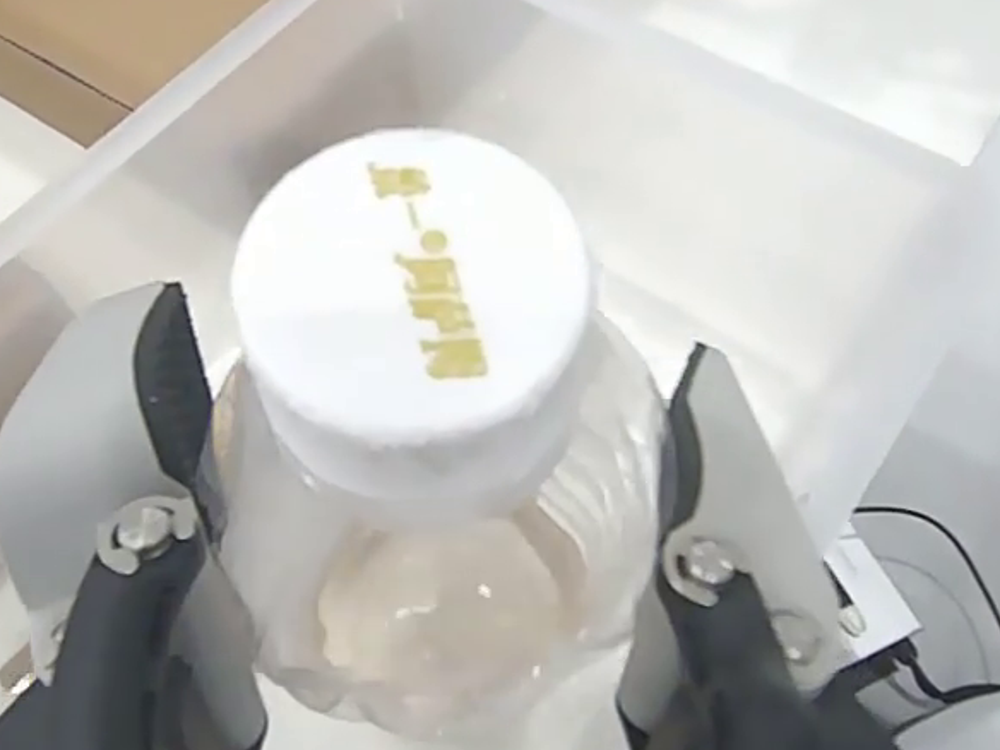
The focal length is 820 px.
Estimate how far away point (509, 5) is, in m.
0.239
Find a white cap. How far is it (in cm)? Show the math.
Location: (411, 279)
Opposite edges: (231, 290), (582, 343)
Size in pixels = √((582 − 231)² + (343 − 290)²) = 355 px
True size ≈ 3.7 cm
Depth = focal length × true size ÷ size in pixels = 820 × 3.7 ÷ 355 = 8.5 cm
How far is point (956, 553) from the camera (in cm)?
97.2
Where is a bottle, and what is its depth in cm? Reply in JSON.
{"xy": [434, 416], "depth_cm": 8.0}
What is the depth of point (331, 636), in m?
0.104
